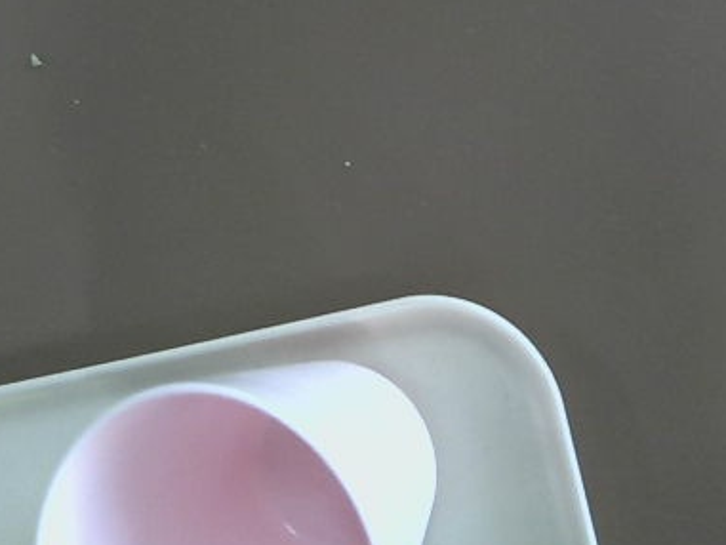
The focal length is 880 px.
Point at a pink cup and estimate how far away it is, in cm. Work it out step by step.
Pixel: (239, 517)
Opposite edges: (48, 497), (433, 497)
Apparent size = 433 - 48 = 385 px
Actual size: about 9.8 cm
Depth = focal length * actual size / apparent size = 880 * 9.8 / 385 = 22.4 cm
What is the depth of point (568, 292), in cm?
23.5
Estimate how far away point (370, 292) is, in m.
0.25
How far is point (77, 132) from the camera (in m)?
0.27
